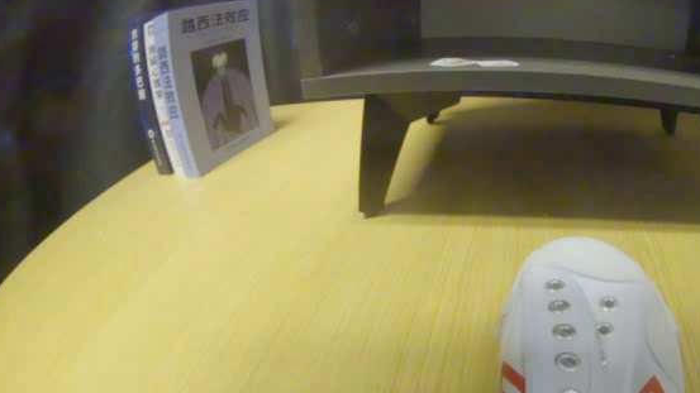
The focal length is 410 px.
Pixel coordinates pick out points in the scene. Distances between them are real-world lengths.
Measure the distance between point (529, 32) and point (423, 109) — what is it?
252 millimetres

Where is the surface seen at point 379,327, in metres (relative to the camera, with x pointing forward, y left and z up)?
(0.227, -0.013, -0.085)

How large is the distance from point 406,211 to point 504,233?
3.32 inches

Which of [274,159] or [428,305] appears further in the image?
[274,159]

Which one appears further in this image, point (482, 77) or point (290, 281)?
point (290, 281)

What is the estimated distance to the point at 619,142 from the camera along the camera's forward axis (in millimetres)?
393

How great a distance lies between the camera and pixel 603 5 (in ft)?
1.276

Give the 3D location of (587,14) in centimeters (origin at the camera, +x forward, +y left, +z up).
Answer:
(40.4, -25.4, 27.1)

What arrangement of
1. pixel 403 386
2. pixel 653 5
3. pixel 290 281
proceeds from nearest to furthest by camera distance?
1. pixel 403 386
2. pixel 290 281
3. pixel 653 5

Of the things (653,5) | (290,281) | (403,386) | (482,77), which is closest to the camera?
(403,386)

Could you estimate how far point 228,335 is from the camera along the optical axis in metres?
0.251

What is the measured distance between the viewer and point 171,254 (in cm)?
36.6

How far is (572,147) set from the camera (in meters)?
0.393

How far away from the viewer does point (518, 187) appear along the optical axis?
33.6 centimetres

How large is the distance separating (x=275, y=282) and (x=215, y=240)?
10.6 centimetres

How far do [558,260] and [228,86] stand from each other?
51.4 centimetres

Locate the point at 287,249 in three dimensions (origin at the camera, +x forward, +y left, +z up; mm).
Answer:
(325, 50, -45)

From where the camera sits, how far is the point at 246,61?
1.838 ft

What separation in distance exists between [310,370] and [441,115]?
430 millimetres

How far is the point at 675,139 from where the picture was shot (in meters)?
0.383

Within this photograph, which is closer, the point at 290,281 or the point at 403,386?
the point at 403,386

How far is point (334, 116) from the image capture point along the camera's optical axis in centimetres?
63.4

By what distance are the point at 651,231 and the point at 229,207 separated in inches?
15.18
